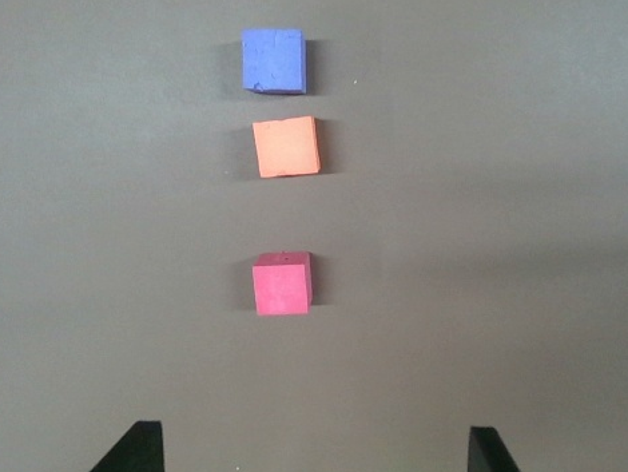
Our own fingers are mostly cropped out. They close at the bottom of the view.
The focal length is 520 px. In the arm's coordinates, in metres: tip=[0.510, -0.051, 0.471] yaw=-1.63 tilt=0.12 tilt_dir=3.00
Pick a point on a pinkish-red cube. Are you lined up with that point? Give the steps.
Pinkish-red cube: pixel (282, 286)
Spot straight below the gripper: (343, 230)
Gap right in the image ≈ -0.070 m
Gap up in the image ≈ -0.054 m
Image right, in the arm's axes = (cos(yaw), sin(yaw)) = (cos(-1.63), sin(-1.63)) = (-0.059, -0.998)
Image up, in the arm's axes = (-sin(yaw), cos(yaw)) = (0.998, -0.059)
Move = gap right · image right + gap up · image up = -0.070 · (-0.059, -0.998) + (-0.054) · (0.998, -0.059) = (-0.050, 0.073) m
Goal = tip + move = (0.510, -0.051) + (-0.050, 0.073) = (0.460, 0.022) m
Length of the move = √((-0.050)² + 0.073²) = 0.088 m
Lined up (within 0.02 m)? 0.088 ≥ 0.02, so no
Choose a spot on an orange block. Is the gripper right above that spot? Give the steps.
Orange block: pixel (287, 146)
Spot straight below the gripper: (343, 230)
Gap right in the image ≈ -0.056 m
Gap up in the image ≈ 0.102 m
Image right, in the arm's axes = (cos(yaw), sin(yaw)) = (cos(-1.63), sin(-1.63)) = (-0.059, -0.998)
Image up, in the arm's axes = (-sin(yaw), cos(yaw)) = (0.998, -0.059)
Move = gap right · image right + gap up · image up = -0.056 · (-0.059, -0.998) + 0.102 · (0.998, -0.059) = (0.105, 0.050) m
Goal = tip + move = (0.510, -0.051) + (0.105, 0.050) = (0.615, -0.001) m
Length of the move = √(0.105² + 0.050²) = 0.116 m
Lined up (within 0.02 m)? 0.116 ≥ 0.02, so no
